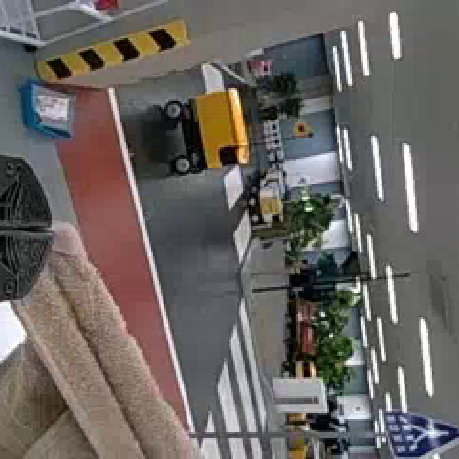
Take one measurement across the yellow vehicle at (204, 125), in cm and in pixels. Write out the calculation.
Actual size ≈ 67.6 cm
Opposite edges: (199, 97), (212, 166)
Size in pixels = √((212 − 199)² + (166 − 97)²) = 70 px
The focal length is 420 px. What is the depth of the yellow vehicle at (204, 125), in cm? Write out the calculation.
Depth = focal length × actual size ÷ size in pixels = 420 × 67.6 ÷ 70 = 405.6 cm
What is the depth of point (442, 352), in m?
5.54
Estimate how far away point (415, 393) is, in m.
7.48
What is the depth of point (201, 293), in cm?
449.6
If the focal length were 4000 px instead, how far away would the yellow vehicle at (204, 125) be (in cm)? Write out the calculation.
Depth = focal length × actual size ÷ size in pixels = 4000 × 67.6 ÷ 70 = 3862.9 cm
